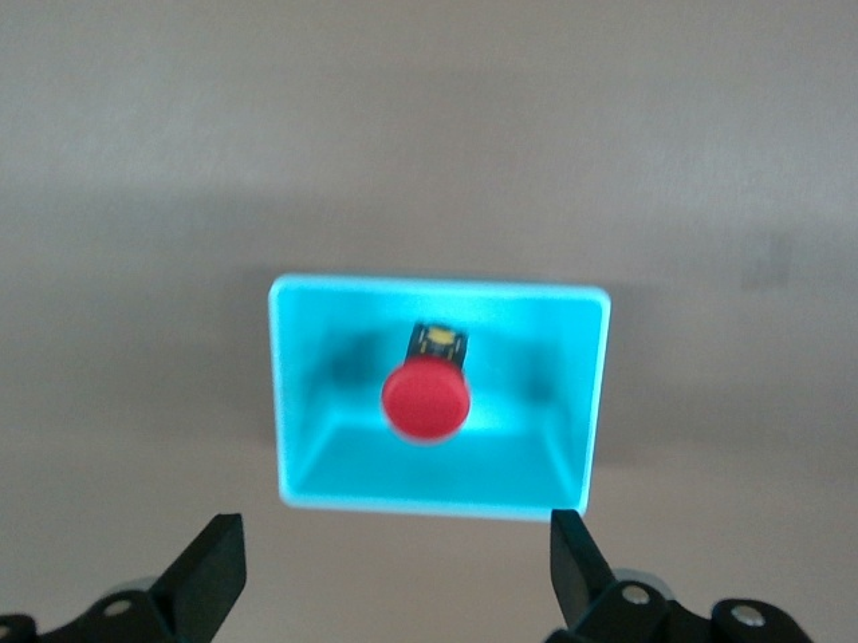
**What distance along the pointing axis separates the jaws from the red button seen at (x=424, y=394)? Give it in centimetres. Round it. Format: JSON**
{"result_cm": 6}

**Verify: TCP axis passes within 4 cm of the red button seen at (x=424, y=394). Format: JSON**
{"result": true}

